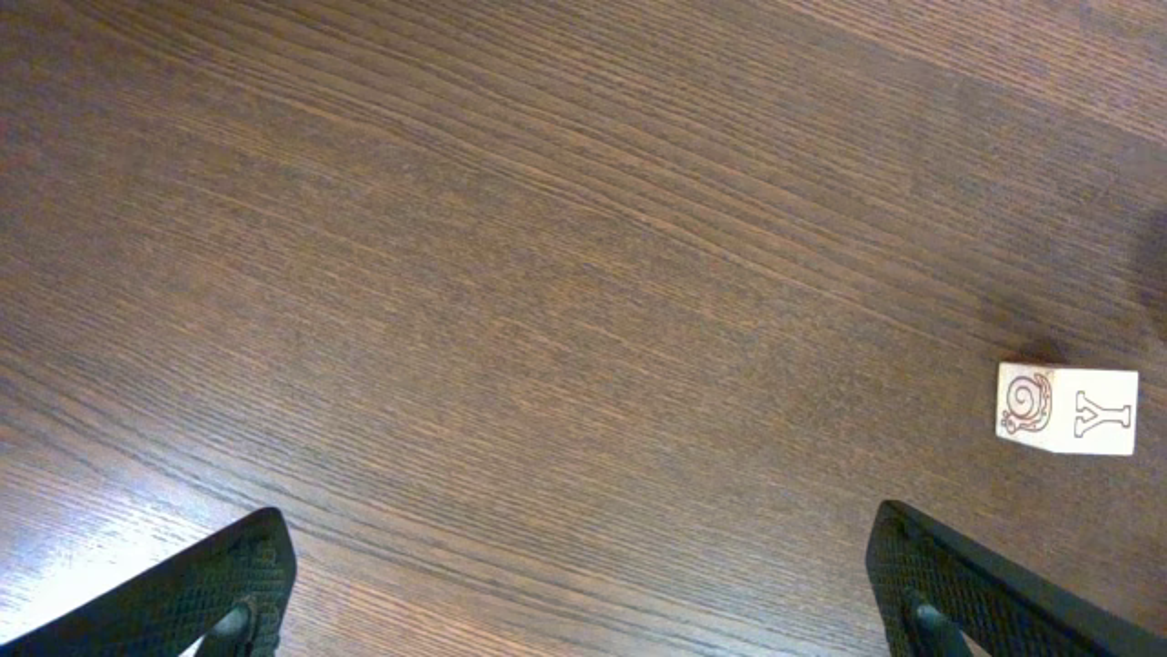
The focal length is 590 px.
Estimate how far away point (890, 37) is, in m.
0.239
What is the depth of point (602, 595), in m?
0.242
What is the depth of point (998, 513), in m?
0.242
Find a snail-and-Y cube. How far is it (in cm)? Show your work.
Location: (1067, 406)
Edge pixels: (1063, 453), (1069, 368)
Span in pixels = √((1069 - 1063)² + (453 - 368)²) = 85 px
Actual span ≈ 3.1 cm
Depth = focal length · actual span / span in pixels = 590 · 3.1 / 85 = 21.5 cm
